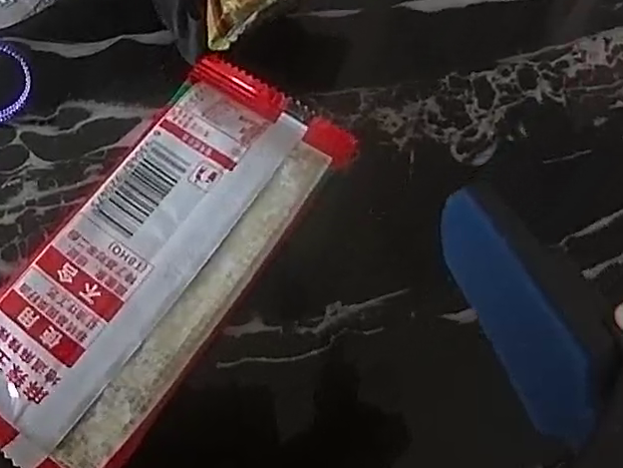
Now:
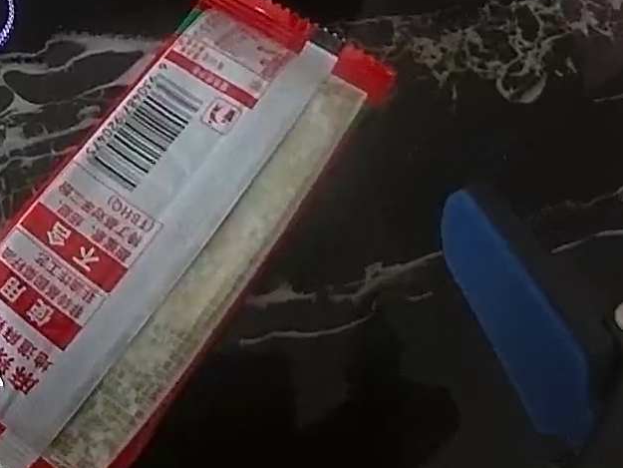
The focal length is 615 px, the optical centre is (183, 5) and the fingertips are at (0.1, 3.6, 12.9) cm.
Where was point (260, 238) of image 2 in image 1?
[235, 280]
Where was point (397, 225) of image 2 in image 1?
[355, 270]
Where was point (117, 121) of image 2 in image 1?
[117, 179]
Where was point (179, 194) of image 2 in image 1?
[169, 241]
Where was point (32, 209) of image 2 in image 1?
[45, 251]
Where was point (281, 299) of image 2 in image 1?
[253, 331]
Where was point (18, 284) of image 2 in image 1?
[32, 313]
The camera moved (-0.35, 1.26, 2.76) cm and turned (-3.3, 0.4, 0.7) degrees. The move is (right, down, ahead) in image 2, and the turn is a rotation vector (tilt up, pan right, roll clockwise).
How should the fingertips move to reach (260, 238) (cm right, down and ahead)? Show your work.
Same point in image 1: (235, 280)
Lens distortion: large, but it has little effect on this depth
Without the rotation = (235, 280) rotated by (3.3, -0.4, -0.7) degrees = (233, 238)
Disparity in x = 233 - 260 = -27 px
Pixels from centre = 233 - 183 = 50 px
Depth = (focal length × move right - pixels from centre × move ahead) / disparity = (615 × (-0.35) - 50 × 2.76) / (-27) = (-215.25 - 138) / (-27) = -353.25 / (-27) = 13.1 cm
Right of the camera ≈ 1.7 cm
Down from the camera ≈ 5.3 cm
From the fingertips = (right, down, depth) - fingertips = (1.7, 5.3, 13.1) - (0.1, 3.6, 12.9) = (1.6, 1.7, 0.2) cm
Would closing now pinch that exact spot? maybe
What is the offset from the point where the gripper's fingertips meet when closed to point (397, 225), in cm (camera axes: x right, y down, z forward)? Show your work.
Same point in image 1: (355, 270)
Lens distortion: large, but it has little effect on this depth
Without the rotation = (355, 270) rotated by (3.3, -0.4, -0.7) degrees = (349, 226)
Disparity in x = 349 - 397 = -48 px
Pixels from centre = 349 - 183 = 166 px
Depth = (focal length × move right - pixels from centre × move ahead) / disparity = (615 × (-0.35) - 166 × 2.76) / (-48) = (-215.25 - 458.16) / (-48) = -673.41 / (-48) = 14.0 cm
Right of the camera ≈ 5.3 cm
Down from the camera ≈ 5.5 cm
From the fingertips = (right, down, depth) - fingertips = (5.3, 5.5, 14.0) - (0.1, 3.6, 12.9) = (5.2, 1.9, 1.1) cm
Would closing now pinch that exact spot? no
